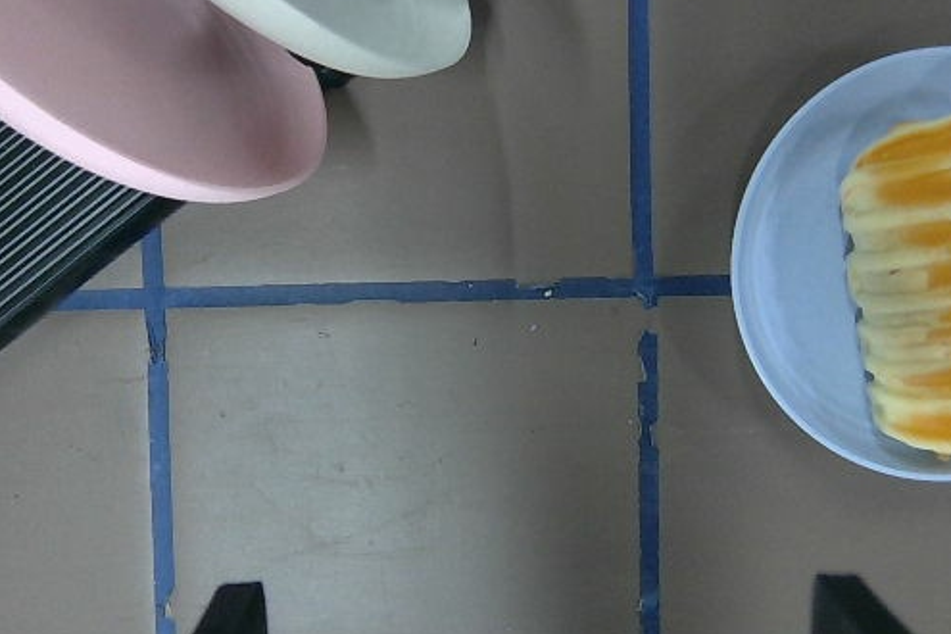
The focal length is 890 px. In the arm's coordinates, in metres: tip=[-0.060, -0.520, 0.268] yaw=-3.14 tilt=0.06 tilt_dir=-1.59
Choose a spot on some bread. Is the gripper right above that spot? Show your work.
Bread: at (932, 289)
Where the gripper would land: (487, 372)
Error right in the picture ~ 0.194 m
Error up in the picture ~ 0.042 m
Picture right, in the arm's axes = (cos(yaw), sin(yaw)) = (cos(-3.14), sin(-3.14)) = (-1.000, -0.002)
Picture up, in the arm's axes = (-sin(yaw), cos(yaw)) = (0.002, -1.000)
Move = error right * picture right + error up * picture up = 0.194 * (-1.000, -0.002) + 0.042 * (0.002, -1.000) = (-0.194, -0.042) m
Goal = tip + move = (-0.060, -0.520) + (-0.194, -0.042) = (-0.254, -0.562) m
Distance to move = sqrt((-0.194)**2 + (-0.042)**2) = 0.198 m
Lined up (within 0.02 m)? 0.198 >= 0.02, so no
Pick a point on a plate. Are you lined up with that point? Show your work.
Plate: at (786, 260)
Where the gripper would land: (487, 372)
Error right in the picture ~ 0.144 m
Error up in the picture ~ 0.054 m
Picture right, in the arm's axes = (cos(yaw), sin(yaw)) = (cos(-3.14), sin(-3.14)) = (-1.000, -0.002)
Picture up, in the arm's axes = (-sin(yaw), cos(yaw)) = (0.002, -1.000)
Move = error right * picture right + error up * picture up = 0.144 * (-1.000, -0.002) + 0.054 * (0.002, -1.000) = (-0.144, -0.054) m
Goal = tip + move = (-0.060, -0.520) + (-0.144, -0.054) = (-0.204, -0.574) m
Distance to move = sqrt((-0.144)**2 + (-0.054)**2) = 0.154 m
Lined up (within 0.02 m)? 0.154 >= 0.02, so no
